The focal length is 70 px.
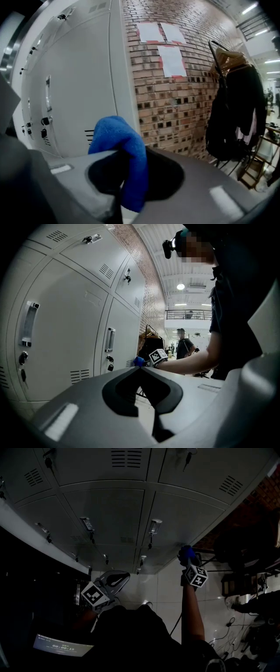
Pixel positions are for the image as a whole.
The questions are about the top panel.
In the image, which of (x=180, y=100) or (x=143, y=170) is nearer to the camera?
(x=143, y=170)

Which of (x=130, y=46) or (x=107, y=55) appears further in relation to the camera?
(x=130, y=46)

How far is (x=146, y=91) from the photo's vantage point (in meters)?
0.54

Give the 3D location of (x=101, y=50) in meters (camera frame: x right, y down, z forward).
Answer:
(-0.078, -0.128, 0.107)

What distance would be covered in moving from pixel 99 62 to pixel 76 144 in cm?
21.2

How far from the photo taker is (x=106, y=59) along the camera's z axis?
112 millimetres

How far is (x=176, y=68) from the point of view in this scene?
0.51 metres

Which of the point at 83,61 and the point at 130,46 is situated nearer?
the point at 83,61

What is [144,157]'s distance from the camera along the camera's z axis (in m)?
0.09

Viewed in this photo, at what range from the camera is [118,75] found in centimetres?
12.1

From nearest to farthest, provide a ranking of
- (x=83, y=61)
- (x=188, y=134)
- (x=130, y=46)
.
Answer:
(x=83, y=61)
(x=130, y=46)
(x=188, y=134)

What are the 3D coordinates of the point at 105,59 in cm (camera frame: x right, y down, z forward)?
(-6.6, -10.3, 11.2)

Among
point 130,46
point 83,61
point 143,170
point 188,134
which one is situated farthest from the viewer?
point 188,134

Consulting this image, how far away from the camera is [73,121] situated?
133 mm

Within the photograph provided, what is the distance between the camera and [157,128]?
577mm

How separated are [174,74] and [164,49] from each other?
24.8 centimetres

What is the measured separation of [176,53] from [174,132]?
0.71 metres

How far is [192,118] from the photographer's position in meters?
0.58

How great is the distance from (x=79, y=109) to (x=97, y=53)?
128 mm

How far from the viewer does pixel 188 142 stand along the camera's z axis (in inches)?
24.00

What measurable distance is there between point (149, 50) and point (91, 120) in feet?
2.19

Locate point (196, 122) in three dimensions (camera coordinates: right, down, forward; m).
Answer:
(0.538, 0.097, 0.583)

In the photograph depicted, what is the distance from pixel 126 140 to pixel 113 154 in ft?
0.08
